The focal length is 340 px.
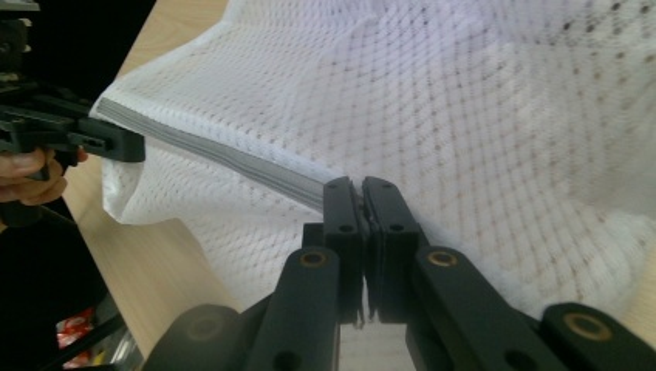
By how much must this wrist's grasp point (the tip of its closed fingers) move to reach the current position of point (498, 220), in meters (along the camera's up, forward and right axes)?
(-0.003, 0.003, 0.051)

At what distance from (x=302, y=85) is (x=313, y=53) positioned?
33 mm

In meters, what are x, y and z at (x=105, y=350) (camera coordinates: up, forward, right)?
(-0.731, 1.484, -0.983)

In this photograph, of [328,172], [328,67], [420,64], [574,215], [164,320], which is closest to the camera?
[574,215]

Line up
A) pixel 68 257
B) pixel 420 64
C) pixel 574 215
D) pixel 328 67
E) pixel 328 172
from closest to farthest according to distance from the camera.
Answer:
pixel 574 215 < pixel 328 172 < pixel 420 64 < pixel 328 67 < pixel 68 257

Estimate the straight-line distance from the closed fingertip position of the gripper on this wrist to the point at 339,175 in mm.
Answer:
24

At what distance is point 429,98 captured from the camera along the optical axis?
0.160m

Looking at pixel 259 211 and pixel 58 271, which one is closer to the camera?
pixel 259 211

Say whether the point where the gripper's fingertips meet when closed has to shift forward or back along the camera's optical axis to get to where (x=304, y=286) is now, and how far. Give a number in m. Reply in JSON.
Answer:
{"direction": "back", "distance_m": 0.050}

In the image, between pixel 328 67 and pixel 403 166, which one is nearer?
pixel 403 166

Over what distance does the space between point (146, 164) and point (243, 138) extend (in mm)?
83

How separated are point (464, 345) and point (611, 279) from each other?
7.2 cm

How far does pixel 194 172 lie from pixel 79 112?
0.101 metres

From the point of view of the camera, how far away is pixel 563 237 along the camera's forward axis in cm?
10.0

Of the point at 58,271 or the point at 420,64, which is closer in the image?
the point at 420,64

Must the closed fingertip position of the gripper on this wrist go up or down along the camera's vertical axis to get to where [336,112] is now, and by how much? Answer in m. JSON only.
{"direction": "up", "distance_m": 0.046}

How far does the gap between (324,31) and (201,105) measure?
9.1 centimetres

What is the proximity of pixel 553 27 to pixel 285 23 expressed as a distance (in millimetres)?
166

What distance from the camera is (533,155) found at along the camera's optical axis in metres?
0.124

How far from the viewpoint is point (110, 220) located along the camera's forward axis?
13.35 inches

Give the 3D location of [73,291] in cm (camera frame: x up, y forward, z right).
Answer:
(-40.5, 128.3, -97.6)

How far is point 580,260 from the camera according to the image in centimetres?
9.4

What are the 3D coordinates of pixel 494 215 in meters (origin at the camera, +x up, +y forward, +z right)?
(-0.010, 0.117, 0.059)

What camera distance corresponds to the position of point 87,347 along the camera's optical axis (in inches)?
51.91

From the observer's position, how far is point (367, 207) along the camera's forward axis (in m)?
0.095

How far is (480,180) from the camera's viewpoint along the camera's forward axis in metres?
0.129

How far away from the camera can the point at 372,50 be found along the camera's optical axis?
0.613ft
